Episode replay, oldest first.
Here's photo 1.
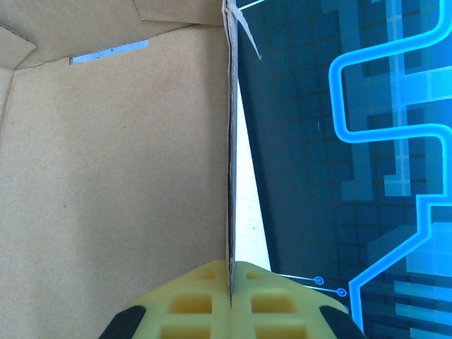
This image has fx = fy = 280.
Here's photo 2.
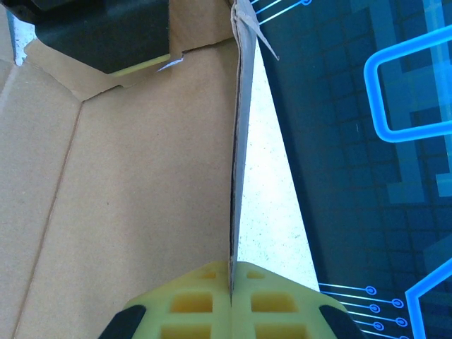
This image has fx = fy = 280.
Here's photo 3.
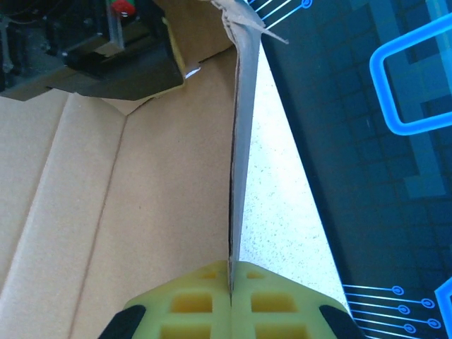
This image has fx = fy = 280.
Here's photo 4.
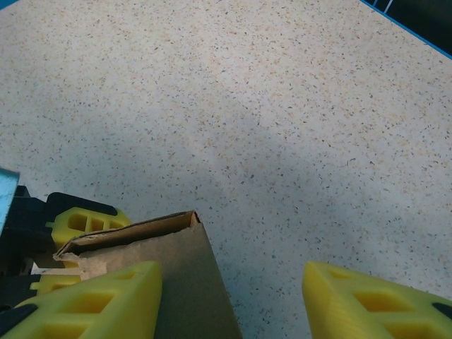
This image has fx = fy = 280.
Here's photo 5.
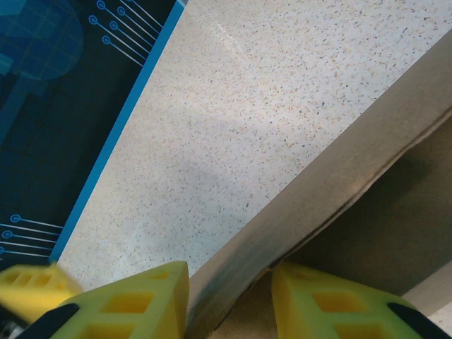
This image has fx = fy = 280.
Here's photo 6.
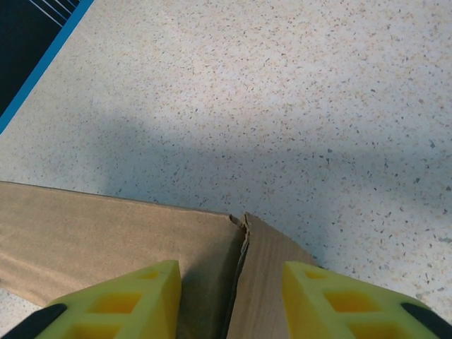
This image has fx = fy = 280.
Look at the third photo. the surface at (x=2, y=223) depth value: 18.5 cm
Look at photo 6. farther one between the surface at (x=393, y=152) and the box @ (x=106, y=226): the surface at (x=393, y=152)
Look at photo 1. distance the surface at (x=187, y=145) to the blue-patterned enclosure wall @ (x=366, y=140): 34.9 cm
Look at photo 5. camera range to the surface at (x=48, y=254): 63.3 cm
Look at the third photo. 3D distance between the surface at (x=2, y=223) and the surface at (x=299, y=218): 38.5 cm
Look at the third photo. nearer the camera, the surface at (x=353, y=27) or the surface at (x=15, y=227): the surface at (x=15, y=227)
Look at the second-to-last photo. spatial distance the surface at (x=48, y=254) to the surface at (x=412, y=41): 76.7 cm
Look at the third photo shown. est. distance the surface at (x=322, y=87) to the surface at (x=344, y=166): 13.8 cm
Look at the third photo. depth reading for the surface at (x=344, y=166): 46.8 cm
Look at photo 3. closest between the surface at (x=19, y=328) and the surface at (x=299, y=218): the surface at (x=19, y=328)
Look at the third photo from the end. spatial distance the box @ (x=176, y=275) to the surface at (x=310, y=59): 31.0 cm
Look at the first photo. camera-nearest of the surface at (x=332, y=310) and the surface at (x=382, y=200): the surface at (x=332, y=310)
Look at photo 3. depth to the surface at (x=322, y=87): 45.2 cm
